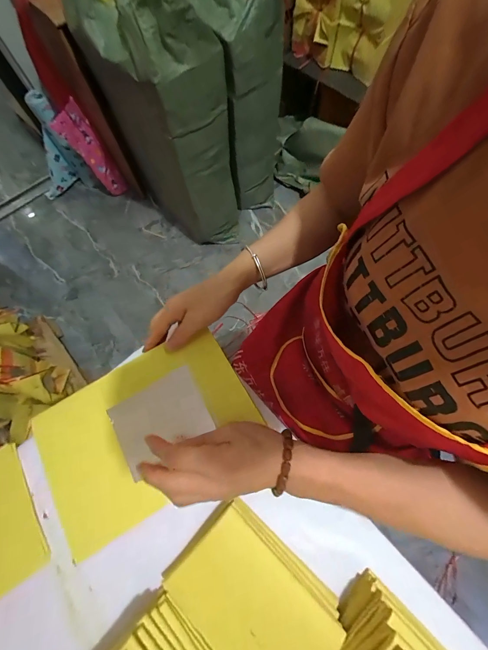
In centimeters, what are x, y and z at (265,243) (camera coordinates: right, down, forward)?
(2.6, -10.0, 34.7)

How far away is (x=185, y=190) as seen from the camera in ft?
4.25

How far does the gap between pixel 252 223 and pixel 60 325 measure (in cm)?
113.4

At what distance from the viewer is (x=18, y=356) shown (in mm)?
1050

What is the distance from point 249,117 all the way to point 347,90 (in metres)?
0.72

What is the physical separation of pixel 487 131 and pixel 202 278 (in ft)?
4.88

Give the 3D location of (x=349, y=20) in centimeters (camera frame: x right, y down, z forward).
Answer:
(47.4, -137.3, 125.8)

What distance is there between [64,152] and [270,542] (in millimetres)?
2048

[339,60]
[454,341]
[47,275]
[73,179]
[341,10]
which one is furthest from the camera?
[73,179]

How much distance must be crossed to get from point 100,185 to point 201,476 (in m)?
2.08

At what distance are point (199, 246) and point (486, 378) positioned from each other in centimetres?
155.9

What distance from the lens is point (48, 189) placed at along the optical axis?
5.733 feet

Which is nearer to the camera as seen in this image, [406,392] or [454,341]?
[454,341]

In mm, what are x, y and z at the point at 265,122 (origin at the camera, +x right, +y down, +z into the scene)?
(92, -872, 1214)

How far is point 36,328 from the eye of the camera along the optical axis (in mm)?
1339

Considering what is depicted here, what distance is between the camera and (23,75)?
1406mm

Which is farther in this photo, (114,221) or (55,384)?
(114,221)

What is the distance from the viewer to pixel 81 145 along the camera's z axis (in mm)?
1413

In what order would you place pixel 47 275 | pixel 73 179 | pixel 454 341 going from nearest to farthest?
pixel 454 341 → pixel 47 275 → pixel 73 179

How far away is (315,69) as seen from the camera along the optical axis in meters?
1.33

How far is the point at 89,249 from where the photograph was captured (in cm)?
169.3

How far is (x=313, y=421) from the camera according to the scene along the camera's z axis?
0.47 metres

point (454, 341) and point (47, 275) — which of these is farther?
point (47, 275)
